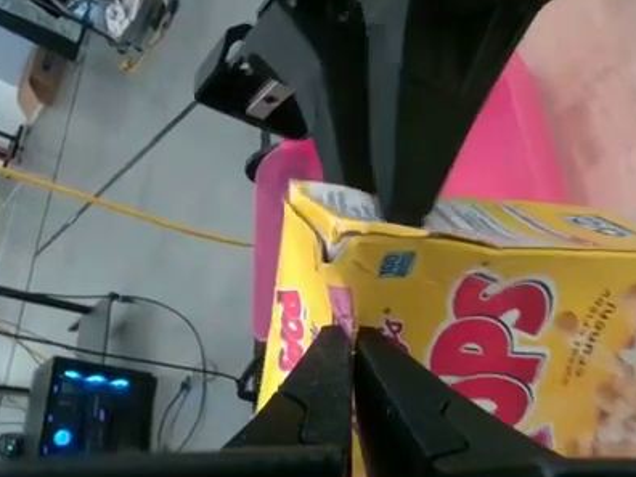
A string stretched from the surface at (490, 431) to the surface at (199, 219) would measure 2.578 m.
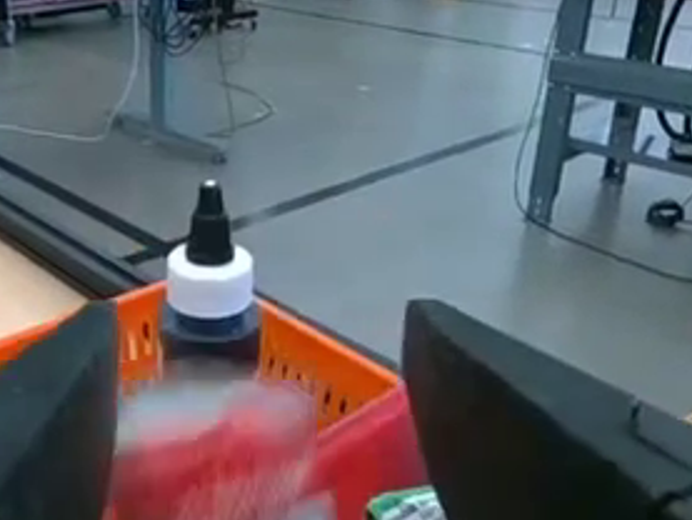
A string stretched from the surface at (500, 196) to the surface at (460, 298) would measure 0.790 m.
